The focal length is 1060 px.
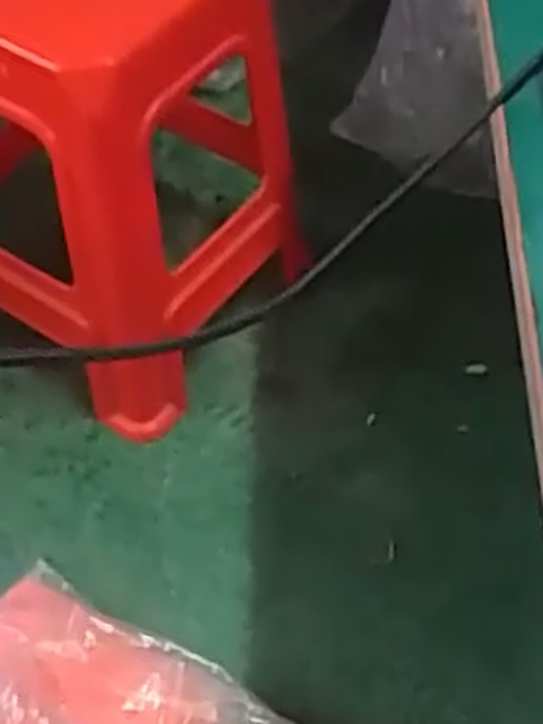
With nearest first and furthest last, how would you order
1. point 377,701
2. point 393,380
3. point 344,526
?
point 377,701
point 344,526
point 393,380

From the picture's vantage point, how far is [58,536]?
131.9 cm

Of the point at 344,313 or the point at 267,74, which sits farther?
the point at 344,313

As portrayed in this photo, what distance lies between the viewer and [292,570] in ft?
4.22

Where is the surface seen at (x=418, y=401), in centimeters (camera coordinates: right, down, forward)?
(20.2, 5.6, 147.3)

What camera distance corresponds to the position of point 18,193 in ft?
5.68

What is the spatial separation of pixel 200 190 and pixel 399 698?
3.468ft

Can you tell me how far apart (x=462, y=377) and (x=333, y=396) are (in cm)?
18.0

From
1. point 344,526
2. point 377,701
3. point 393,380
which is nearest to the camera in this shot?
point 377,701

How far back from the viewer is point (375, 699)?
1167 mm

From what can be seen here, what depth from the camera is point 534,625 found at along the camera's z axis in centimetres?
122.4

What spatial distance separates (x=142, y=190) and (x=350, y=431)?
44.2 cm

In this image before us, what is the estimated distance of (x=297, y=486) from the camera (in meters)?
1.38

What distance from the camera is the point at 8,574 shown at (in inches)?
50.55

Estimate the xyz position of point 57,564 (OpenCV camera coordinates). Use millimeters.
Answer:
(-265, 249, 1278)

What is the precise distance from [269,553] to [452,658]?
0.848ft

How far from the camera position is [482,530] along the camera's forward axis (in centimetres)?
130.4

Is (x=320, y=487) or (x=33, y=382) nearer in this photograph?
(x=320, y=487)

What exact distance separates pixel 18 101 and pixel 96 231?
6.30 inches

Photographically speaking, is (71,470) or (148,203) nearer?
(148,203)

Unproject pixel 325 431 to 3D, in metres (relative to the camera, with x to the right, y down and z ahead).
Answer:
(0.074, 0.095, 1.446)

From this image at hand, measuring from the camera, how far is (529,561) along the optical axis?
127.5cm

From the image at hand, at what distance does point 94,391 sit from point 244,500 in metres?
0.28
